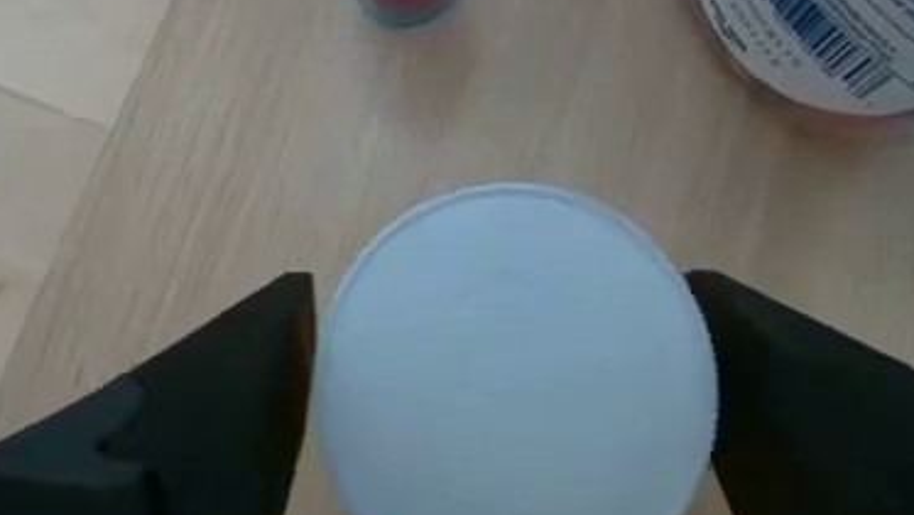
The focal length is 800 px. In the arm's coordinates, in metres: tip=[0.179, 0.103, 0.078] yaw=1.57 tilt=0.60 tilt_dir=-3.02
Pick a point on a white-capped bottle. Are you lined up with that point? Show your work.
White-capped bottle: at (518, 388)
Going straight down, the gripper lands at: (507, 306)
Error right in the image ≈ 0.000 m
Error up in the image ≈ -0.011 m
Image right, in the arm's axes = (cos(yaw), sin(yaw)) = (cos(1.57), sin(1.57)) = (0.001, 1.000)
Image up, in the arm's axes = (-sin(yaw), cos(yaw)) = (-1.000, 0.001)
Move = error right × image right + error up × image up = 0.000 × (0.001, 1.000) + (-0.011) × (-1.000, 0.001) = (0.011, 0.000) m
Target = tip + move = (0.179, 0.103) + (0.011, 0.000) = (0.190, 0.103) m
Length of the move = √(0.011² + 0.000²) = 0.011 m
Lined up (within 0.02 m)? 0.011 < 0.02, so yes
